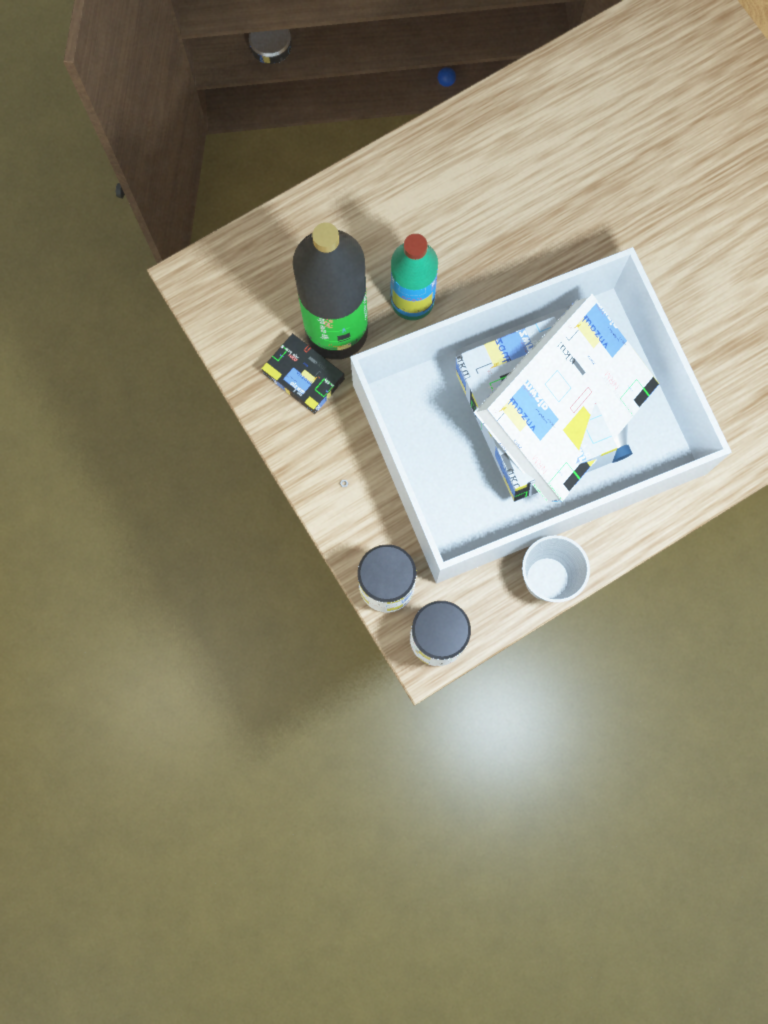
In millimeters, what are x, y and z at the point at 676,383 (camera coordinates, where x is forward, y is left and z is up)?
(1592, -389, 171)

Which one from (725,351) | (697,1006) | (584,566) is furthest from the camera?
(697,1006)

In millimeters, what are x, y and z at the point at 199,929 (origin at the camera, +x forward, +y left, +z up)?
(2286, 352, -797)

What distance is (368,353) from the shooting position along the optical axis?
1546 mm

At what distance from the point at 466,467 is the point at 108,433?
1096 millimetres

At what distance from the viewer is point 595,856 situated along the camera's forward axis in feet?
7.58

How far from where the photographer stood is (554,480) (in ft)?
4.94

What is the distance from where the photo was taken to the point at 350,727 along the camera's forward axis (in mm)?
2363

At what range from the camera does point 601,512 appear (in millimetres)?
1579

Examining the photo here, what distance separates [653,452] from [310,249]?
55.9 centimetres

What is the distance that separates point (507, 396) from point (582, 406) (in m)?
0.11

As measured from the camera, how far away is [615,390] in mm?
1557

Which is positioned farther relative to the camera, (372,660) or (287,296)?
(372,660)

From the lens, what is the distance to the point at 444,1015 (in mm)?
2254

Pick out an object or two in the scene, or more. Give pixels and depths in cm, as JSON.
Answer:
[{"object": "bottle", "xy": [332, 291], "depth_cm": 143.7}, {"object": "can", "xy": [440, 633], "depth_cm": 148.2}]

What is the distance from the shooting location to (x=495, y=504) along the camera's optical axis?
1.62m

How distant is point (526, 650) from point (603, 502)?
933 millimetres

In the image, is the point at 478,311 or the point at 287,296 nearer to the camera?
the point at 478,311
